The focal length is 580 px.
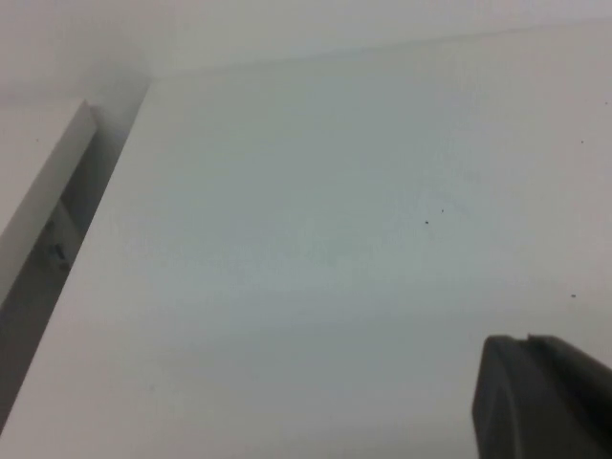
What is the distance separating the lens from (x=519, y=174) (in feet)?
1.342

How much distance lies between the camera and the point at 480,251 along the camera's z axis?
358 mm

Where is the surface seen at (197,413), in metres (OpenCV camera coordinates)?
(-0.058, 0.094, 0.307)

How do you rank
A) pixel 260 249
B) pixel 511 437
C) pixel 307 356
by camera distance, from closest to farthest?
pixel 511 437 < pixel 307 356 < pixel 260 249

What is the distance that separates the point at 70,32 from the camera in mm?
606

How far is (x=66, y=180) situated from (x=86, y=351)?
10.09 inches

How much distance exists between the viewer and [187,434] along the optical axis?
0.979 feet

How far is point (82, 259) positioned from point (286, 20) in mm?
324

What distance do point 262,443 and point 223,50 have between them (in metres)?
0.450

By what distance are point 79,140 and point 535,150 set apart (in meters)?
0.437

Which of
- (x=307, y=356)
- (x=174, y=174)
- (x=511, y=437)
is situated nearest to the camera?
(x=511, y=437)

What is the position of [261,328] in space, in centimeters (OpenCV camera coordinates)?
(-2.8, 5.5, 34.4)

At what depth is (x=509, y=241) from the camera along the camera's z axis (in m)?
0.361

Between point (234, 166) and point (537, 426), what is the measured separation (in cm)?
42.5

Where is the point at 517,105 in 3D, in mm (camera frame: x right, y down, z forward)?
(171, -106, 478)

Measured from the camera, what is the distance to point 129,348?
1.155ft

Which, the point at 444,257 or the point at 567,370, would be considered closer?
the point at 567,370

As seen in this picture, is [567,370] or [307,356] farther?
[307,356]

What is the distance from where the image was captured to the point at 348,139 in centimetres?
48.9

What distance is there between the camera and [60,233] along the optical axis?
59.2 cm

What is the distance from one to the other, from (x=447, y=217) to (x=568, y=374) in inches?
11.70

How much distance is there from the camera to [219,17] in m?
0.596

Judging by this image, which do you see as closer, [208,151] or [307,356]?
[307,356]
